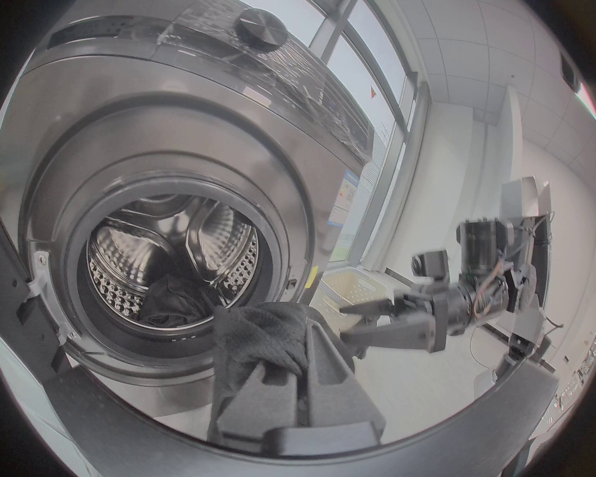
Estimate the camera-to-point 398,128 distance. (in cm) 155.0
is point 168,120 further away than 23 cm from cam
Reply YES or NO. NO
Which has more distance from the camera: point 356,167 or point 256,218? point 356,167
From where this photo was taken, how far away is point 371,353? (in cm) 71.8
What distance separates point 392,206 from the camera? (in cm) 182.5
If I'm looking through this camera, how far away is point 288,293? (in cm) 32.4
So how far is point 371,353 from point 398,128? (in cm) 231.7
